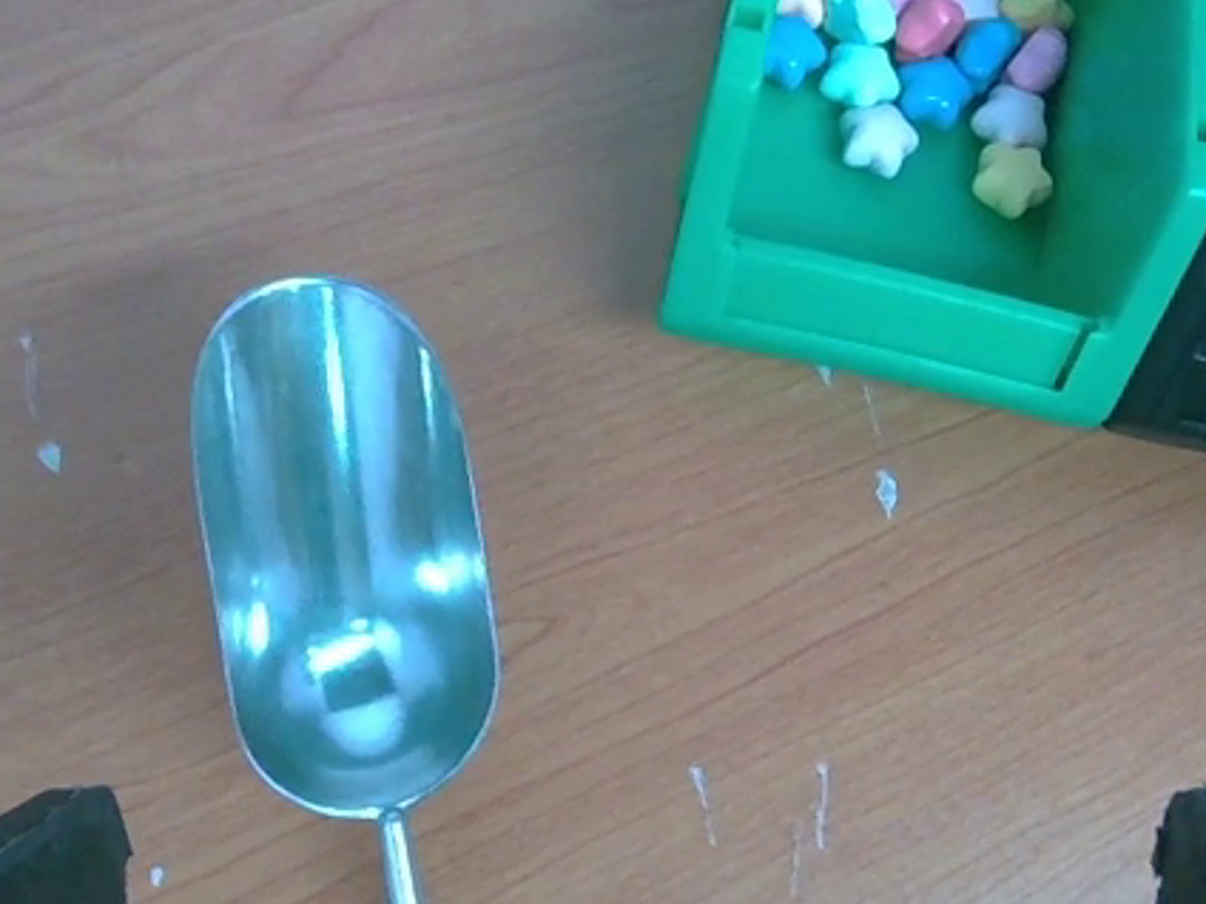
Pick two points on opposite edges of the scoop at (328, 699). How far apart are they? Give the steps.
Real span ≈ 5.6 cm
Opposite edges: (235, 714), (497, 674)
Span in the image = sqrt((497 - 235)^2 + (714 - 674)^2) = 265 px
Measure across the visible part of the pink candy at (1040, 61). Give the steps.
Real span ≈ 2.1 cm
Opposite edges: (1021, 90), (1061, 31)
Span in the image = sqrt((1061 - 1021)^2 + (90 - 31)^2) = 71 px
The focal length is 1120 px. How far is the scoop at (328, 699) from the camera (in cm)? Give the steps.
Depth = focal length * real span / span in the image = 1120 * 5.6 / 265 = 23.7 cm
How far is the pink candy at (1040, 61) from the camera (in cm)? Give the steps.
Depth = focal length * real span / span in the image = 1120 * 2.1 / 71 = 33.1 cm
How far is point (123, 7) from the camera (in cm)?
32.3
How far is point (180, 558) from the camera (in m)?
0.277
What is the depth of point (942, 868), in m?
0.278
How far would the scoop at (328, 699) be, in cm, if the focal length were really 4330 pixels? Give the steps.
Depth = focal length * real span / span in the image = 4330 * 5.6 / 265 = 91.5 cm
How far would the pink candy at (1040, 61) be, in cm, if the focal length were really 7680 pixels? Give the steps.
Depth = focal length * real span / span in the image = 7680 * 2.1 / 71 = 227.2 cm
